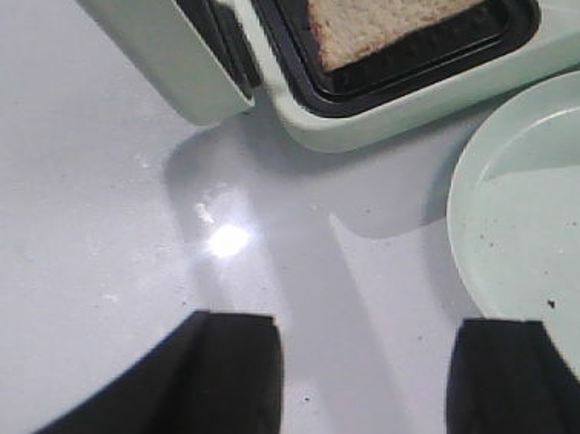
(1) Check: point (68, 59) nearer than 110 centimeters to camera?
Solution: yes
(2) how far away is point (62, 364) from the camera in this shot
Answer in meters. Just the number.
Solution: 0.406
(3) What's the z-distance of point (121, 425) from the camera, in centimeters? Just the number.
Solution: 8.4
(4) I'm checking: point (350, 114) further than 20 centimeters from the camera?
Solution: yes
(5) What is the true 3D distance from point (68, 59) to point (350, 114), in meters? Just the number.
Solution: 0.228
